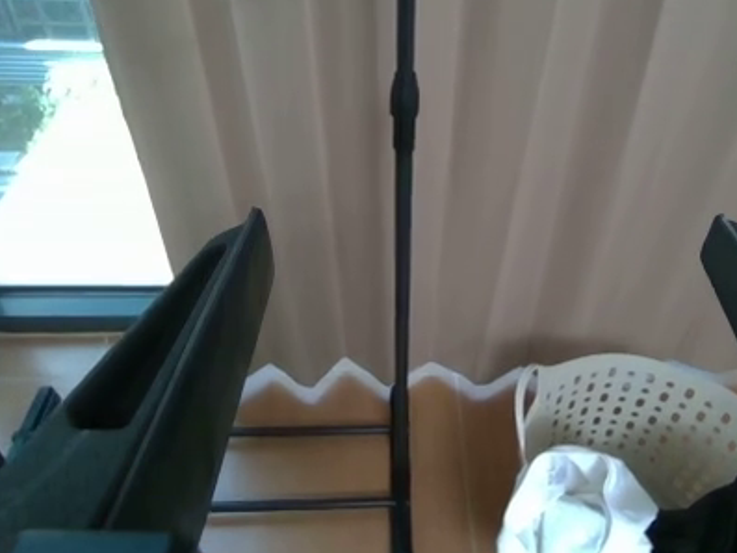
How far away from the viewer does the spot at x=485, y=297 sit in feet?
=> 4.0 ft
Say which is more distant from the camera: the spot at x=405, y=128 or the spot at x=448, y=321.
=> the spot at x=448, y=321
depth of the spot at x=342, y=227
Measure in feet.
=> 3.7 ft
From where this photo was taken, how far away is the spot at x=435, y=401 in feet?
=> 4.7 ft
